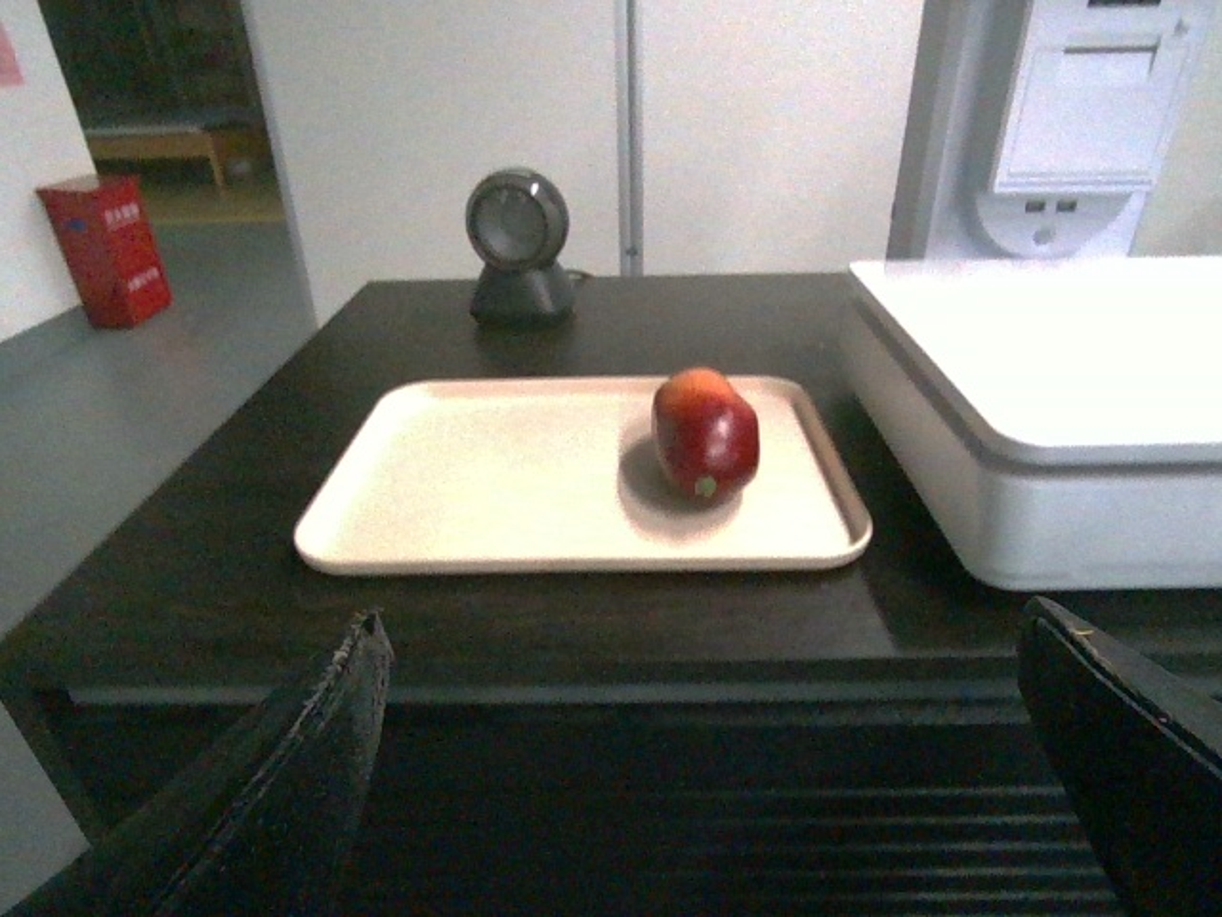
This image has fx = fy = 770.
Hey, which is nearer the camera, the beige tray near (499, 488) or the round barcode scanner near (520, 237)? The beige tray.
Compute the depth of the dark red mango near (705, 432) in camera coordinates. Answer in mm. 411 mm.
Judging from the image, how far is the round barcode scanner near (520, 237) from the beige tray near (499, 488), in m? 0.322 m.
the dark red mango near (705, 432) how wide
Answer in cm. 5.7 cm.
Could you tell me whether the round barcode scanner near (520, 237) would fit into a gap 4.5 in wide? Yes.
